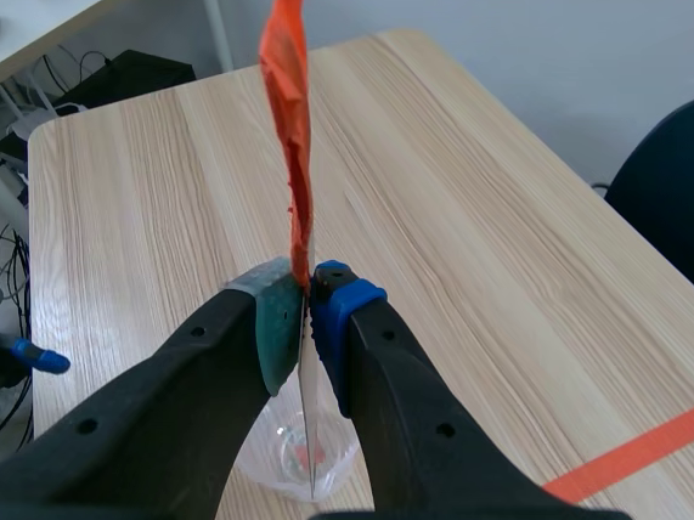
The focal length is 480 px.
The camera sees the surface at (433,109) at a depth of 64cm.
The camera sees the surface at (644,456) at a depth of 36cm.
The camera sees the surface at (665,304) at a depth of 44cm.
